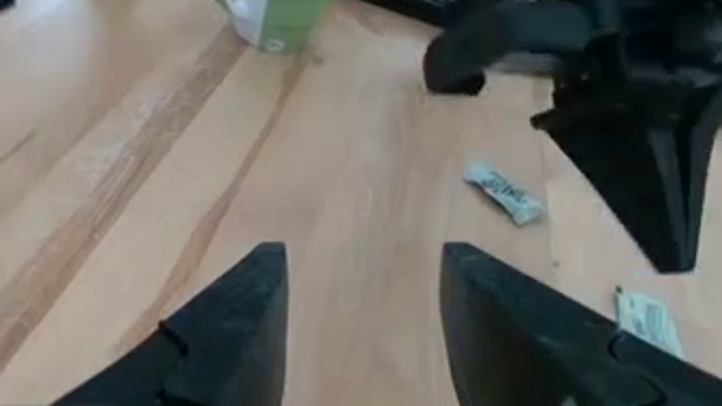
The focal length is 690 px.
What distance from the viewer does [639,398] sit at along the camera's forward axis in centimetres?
6.4

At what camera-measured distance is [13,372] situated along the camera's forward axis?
0.260m

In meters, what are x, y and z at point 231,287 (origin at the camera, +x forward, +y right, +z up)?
(0.087, -0.016, -0.011)

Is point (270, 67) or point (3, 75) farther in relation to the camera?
point (270, 67)

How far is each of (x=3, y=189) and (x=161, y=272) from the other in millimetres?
93

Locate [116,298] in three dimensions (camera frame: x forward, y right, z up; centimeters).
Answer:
(30.2, -10.9, -4.2)

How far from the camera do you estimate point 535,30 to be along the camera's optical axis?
0.751 feet

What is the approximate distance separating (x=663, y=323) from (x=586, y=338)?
366 mm

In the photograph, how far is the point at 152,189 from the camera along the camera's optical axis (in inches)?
14.28

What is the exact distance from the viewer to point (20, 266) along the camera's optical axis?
0.297 metres

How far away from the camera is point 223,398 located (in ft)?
0.200

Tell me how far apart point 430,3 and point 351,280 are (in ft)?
1.235

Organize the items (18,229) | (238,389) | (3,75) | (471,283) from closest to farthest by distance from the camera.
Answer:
(238,389) < (471,283) < (18,229) < (3,75)

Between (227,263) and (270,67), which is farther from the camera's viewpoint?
(270,67)

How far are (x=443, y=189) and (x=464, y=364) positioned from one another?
1.159 ft

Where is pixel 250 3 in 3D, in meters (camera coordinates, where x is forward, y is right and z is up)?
(0.484, -0.080, 0.144)

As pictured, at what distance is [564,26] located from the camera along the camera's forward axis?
0.778 feet

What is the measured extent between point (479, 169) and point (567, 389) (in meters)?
0.411

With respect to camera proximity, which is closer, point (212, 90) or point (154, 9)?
point (212, 90)

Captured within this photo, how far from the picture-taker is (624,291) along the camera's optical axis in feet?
1.381

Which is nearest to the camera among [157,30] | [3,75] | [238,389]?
[238,389]

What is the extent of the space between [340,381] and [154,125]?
196 mm

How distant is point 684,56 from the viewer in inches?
10.45
